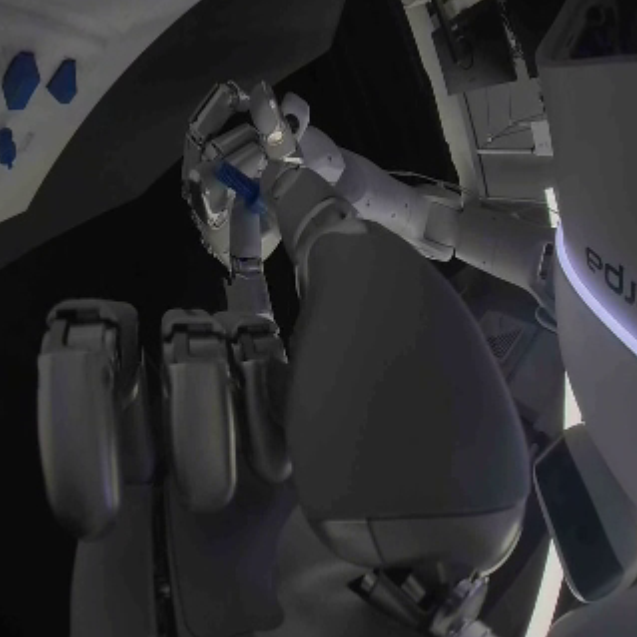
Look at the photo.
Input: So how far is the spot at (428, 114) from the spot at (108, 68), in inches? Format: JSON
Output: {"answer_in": 56.7}
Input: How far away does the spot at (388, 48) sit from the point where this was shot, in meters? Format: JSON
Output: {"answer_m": 1.051}
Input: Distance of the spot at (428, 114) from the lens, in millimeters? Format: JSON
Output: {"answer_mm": 1157}
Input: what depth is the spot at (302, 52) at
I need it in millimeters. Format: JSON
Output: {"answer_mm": 415}
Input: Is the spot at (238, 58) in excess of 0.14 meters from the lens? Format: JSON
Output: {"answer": true}
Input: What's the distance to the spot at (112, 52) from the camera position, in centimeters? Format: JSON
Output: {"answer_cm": 11.7}
